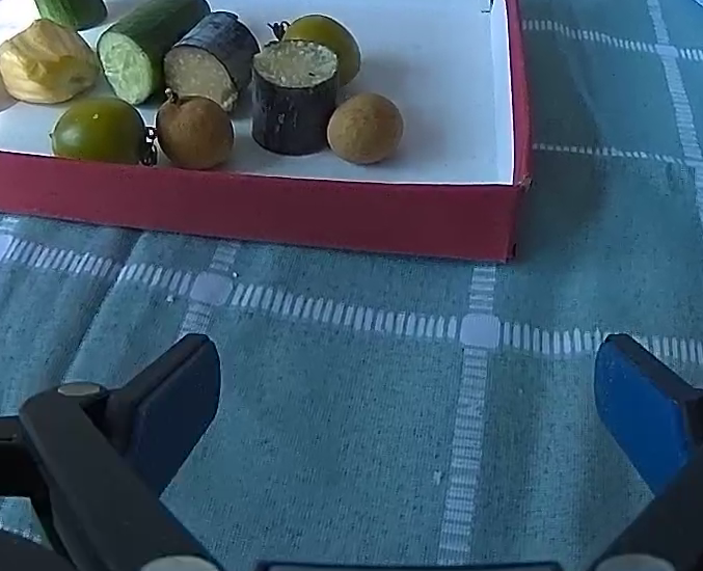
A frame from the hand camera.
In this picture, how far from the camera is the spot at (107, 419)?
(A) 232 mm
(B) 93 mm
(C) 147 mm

(B) 93 mm

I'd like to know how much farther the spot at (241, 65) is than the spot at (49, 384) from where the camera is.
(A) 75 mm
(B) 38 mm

(A) 75 mm

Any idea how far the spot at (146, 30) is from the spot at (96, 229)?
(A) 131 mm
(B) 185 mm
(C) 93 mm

(C) 93 mm

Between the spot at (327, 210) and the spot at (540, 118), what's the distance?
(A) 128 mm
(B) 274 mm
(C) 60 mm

(A) 128 mm

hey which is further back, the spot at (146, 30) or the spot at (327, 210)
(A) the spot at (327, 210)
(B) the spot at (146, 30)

(B) the spot at (146, 30)

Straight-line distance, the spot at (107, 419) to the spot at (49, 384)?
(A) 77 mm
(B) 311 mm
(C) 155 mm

(C) 155 mm

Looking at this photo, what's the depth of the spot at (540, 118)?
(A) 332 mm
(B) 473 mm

(A) 332 mm

